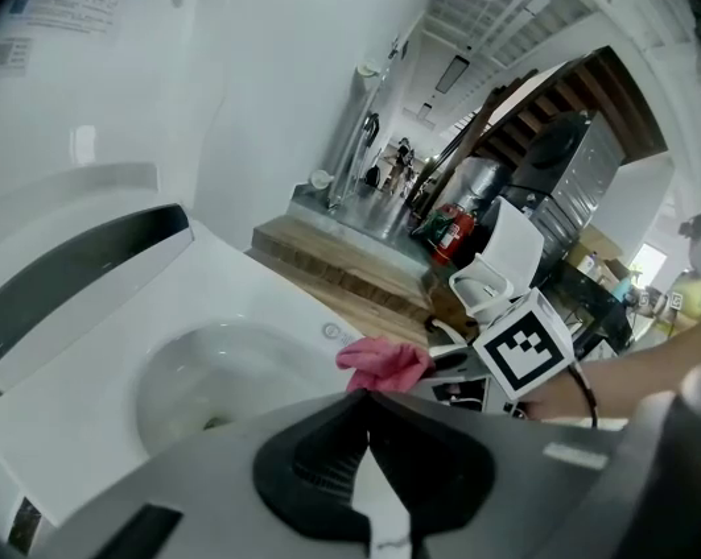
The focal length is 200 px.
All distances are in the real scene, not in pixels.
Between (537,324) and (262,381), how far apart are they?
1.369ft

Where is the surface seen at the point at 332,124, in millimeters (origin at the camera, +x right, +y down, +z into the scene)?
(-128, -1003, 1118)

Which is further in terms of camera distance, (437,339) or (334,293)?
(437,339)

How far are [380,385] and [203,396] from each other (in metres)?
0.34

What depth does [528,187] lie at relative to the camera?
114.1cm

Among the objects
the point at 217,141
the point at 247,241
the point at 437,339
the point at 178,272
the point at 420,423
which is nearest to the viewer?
the point at 420,423

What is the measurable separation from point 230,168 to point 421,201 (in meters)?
3.10

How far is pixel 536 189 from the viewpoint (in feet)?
3.46

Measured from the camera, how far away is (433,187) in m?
2.78

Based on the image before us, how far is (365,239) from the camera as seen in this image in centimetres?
125.1

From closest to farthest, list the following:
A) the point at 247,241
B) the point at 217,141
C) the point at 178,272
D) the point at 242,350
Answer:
the point at 178,272 → the point at 242,350 → the point at 217,141 → the point at 247,241

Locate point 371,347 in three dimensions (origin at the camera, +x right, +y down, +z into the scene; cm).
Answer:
(2.6, 8.5, 24.0)

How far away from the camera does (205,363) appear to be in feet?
1.01

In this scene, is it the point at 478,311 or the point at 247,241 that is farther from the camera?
the point at 247,241

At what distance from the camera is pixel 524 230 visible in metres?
0.87

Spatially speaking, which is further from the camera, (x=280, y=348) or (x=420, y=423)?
(x=280, y=348)

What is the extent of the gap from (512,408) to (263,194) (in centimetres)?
104.6

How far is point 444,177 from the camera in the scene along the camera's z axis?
254.9 cm

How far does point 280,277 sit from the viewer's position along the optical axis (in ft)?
1.04

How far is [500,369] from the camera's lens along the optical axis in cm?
13.7

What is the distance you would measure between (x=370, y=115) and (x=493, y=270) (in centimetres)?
118.1

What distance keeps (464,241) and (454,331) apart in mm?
701

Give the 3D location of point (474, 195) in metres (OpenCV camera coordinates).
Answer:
(1.246, -0.872, 1.750)
